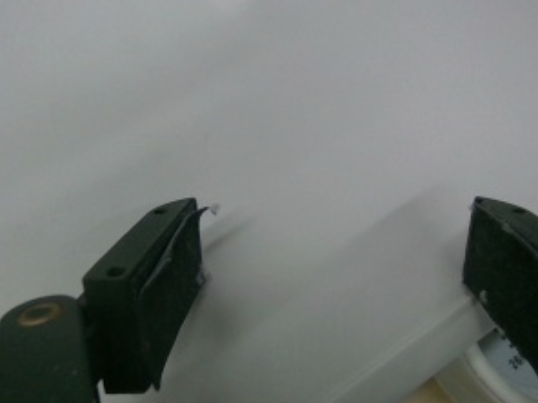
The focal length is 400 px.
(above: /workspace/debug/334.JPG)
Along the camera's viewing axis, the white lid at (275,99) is 7 inches out.
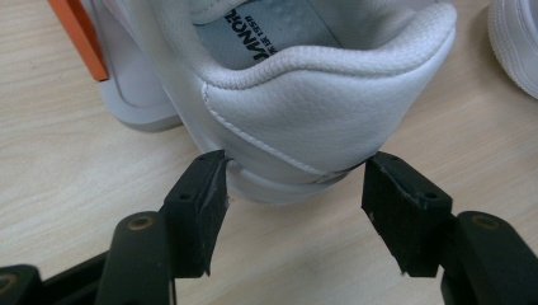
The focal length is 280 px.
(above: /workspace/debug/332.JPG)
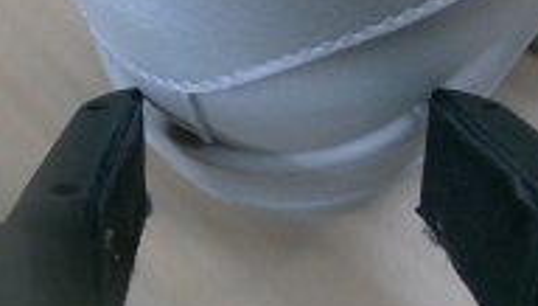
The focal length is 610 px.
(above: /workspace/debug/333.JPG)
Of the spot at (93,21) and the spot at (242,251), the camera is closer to the spot at (93,21).
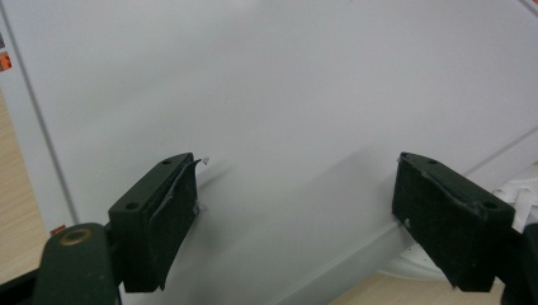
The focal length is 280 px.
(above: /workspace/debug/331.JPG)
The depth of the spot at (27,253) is 10 inches.
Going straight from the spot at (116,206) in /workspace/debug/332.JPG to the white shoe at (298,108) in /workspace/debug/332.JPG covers 5 inches.
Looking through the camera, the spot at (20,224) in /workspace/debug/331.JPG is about 10 inches away.
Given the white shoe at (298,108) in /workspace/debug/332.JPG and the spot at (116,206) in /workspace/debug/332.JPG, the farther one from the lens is the spot at (116,206) in /workspace/debug/332.JPG.
